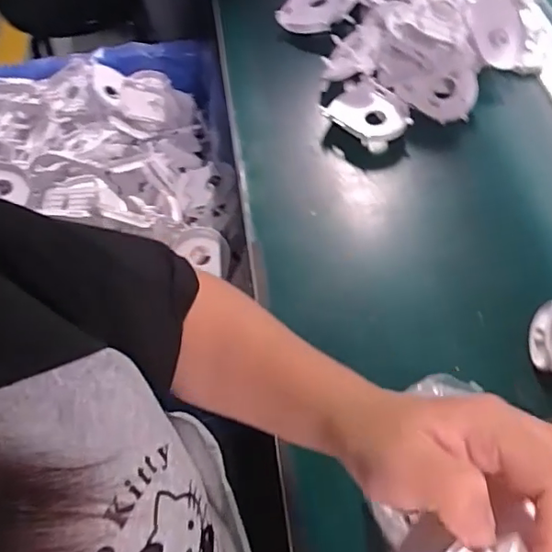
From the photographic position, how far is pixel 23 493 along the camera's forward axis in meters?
0.22

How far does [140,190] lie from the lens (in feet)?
2.56

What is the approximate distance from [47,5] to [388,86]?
35.93 inches

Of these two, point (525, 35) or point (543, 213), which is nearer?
point (525, 35)

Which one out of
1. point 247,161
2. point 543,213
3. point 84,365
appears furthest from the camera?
point 543,213

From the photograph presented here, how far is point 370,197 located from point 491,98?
0.673 ft

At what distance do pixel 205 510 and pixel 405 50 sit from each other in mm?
431

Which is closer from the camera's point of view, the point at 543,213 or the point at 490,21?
the point at 490,21

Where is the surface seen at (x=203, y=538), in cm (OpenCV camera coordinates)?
(-3.3, 13.3, 29.8)

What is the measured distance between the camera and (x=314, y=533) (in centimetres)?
35.5

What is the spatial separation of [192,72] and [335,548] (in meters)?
0.74

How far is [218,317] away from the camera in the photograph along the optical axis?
0.34m

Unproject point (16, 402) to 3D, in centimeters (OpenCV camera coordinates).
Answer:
(-9.6, 4.7, 23.0)

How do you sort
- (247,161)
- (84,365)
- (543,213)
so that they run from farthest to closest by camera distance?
(543,213), (247,161), (84,365)

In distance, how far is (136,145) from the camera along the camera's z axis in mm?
772

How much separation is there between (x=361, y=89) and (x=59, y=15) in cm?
87.4

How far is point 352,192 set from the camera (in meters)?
0.49

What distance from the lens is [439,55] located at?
489mm

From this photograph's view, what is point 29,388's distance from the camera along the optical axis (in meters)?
0.23

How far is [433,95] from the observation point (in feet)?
1.70

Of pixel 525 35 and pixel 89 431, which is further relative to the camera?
pixel 525 35

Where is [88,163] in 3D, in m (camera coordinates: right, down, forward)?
(-0.228, -0.147, 0.710)

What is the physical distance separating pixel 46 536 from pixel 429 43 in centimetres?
47.2
